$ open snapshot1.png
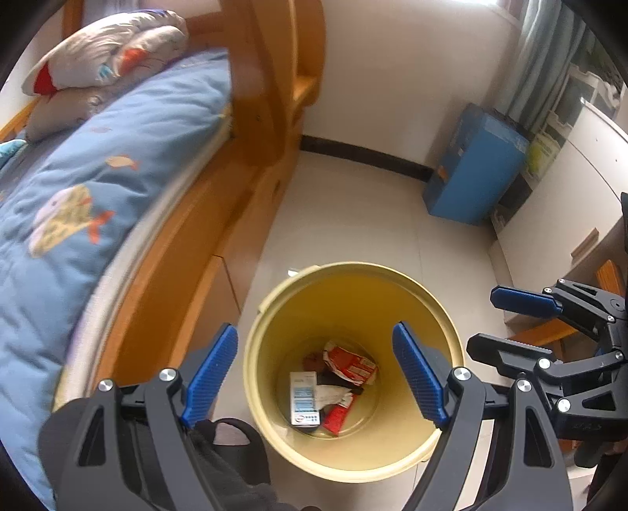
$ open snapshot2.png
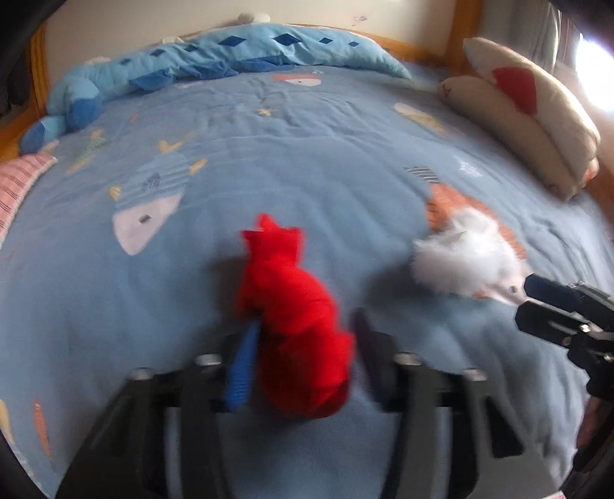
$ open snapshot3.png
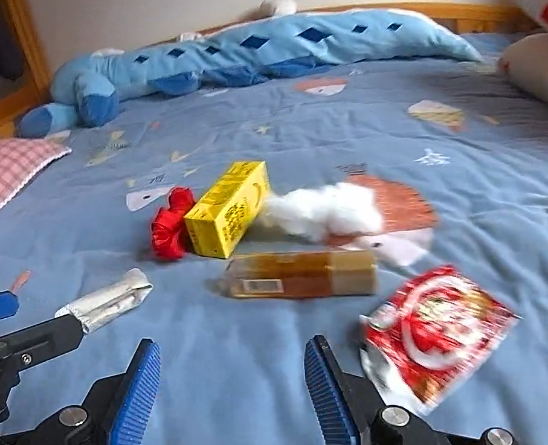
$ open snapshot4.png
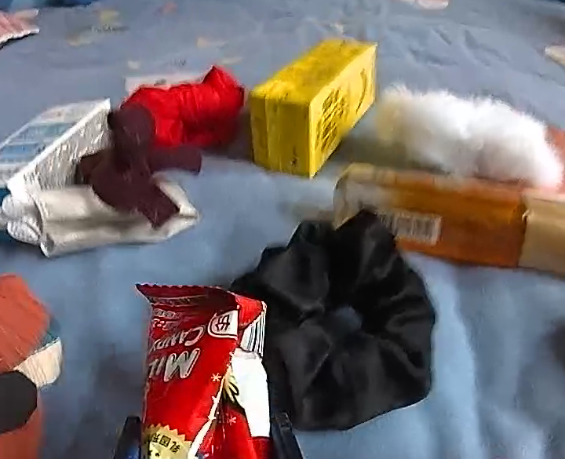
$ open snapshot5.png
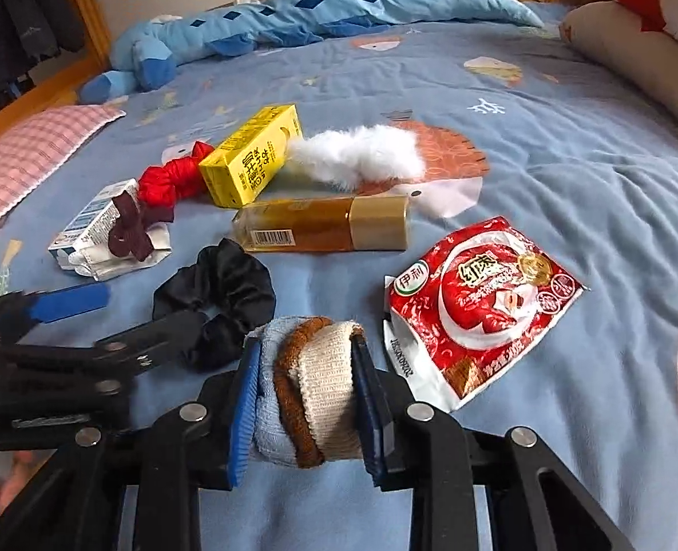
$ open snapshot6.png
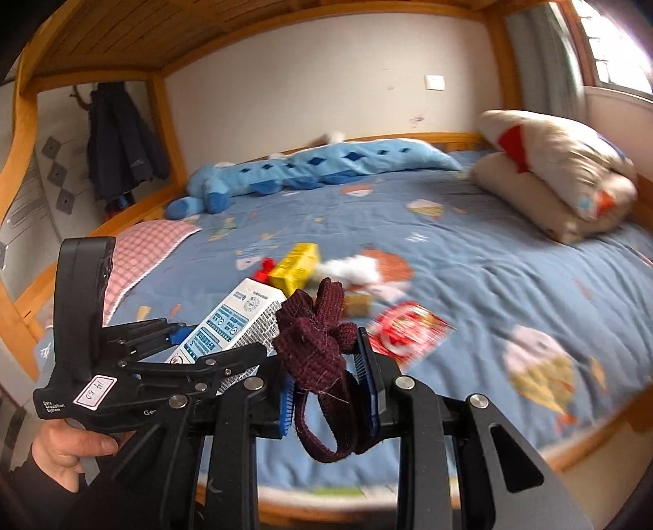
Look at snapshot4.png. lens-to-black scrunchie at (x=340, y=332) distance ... 15.2 cm
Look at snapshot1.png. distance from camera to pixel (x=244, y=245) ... 45.2 cm
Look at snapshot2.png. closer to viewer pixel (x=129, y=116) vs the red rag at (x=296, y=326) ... the red rag at (x=296, y=326)
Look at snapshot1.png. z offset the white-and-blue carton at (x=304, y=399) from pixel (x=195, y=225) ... 11.8 cm
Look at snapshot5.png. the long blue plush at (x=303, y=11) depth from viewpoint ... 78.3 cm
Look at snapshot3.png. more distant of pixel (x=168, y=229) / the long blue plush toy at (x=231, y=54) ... the long blue plush toy at (x=231, y=54)
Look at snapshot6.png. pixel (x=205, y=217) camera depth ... 107.0 cm
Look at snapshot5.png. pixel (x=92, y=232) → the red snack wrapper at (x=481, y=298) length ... 31.3 cm
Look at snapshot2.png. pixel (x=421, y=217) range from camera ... 19.5 cm
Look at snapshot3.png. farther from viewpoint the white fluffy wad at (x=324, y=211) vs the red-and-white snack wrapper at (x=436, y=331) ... the white fluffy wad
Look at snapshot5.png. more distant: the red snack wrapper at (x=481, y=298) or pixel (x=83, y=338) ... pixel (x=83, y=338)
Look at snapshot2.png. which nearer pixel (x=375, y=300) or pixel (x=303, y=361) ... pixel (x=303, y=361)
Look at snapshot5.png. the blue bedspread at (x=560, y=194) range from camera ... 23.6 cm
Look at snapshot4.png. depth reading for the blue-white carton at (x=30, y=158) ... 22.7 cm
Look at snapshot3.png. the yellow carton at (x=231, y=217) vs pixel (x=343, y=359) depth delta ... 12.5 cm
